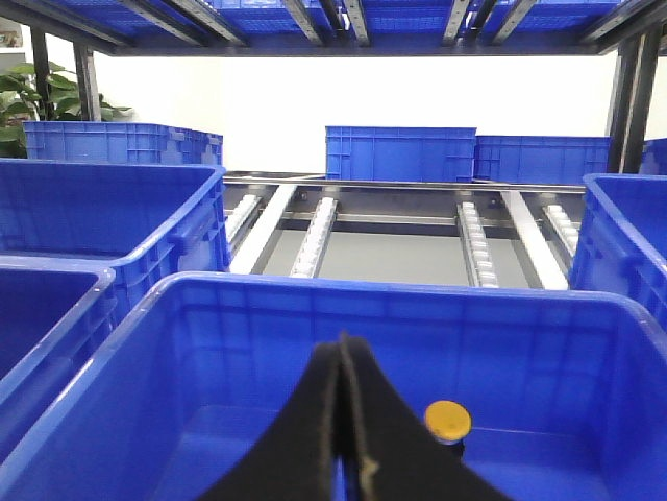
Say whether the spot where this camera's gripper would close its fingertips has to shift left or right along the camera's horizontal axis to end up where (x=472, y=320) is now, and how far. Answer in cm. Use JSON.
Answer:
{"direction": "right", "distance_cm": 12.7}

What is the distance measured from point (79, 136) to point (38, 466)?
4.477ft

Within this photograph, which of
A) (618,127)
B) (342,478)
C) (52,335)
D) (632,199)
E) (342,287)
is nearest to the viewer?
(342,478)

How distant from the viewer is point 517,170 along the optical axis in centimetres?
176.3

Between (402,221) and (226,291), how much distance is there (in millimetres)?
702

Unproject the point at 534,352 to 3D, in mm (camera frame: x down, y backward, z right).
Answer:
(104, -476, 188)

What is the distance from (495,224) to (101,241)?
0.770 meters

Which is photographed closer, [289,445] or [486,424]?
[289,445]

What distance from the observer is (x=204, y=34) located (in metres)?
1.942

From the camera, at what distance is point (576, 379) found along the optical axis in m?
0.483

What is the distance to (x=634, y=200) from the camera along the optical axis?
0.736 m

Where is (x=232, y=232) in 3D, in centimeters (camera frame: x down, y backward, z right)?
(-1.2, -97.8, -18.6)

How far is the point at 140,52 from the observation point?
200.4cm

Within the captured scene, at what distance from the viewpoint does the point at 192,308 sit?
1.647ft

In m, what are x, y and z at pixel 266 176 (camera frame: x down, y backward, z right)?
(-0.156, -1.296, -0.162)

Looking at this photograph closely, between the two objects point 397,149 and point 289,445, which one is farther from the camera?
point 397,149

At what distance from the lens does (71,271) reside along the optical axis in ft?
1.643

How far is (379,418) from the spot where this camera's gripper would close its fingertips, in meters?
0.036

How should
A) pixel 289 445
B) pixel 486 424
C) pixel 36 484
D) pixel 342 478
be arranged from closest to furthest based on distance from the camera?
pixel 289 445 < pixel 342 478 < pixel 36 484 < pixel 486 424

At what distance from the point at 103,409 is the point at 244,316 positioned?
0.506ft

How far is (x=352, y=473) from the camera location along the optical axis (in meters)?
0.087

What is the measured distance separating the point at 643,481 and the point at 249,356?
1.153 feet

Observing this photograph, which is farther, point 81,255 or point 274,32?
point 274,32

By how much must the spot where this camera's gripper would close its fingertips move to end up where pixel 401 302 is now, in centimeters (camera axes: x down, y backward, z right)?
(2.6, -35.3, 6.3)

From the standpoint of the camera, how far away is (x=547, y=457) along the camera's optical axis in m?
0.491

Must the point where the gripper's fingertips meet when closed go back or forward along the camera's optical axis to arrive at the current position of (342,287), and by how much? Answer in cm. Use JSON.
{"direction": "forward", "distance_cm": 35.6}

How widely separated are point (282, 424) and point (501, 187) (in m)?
1.114
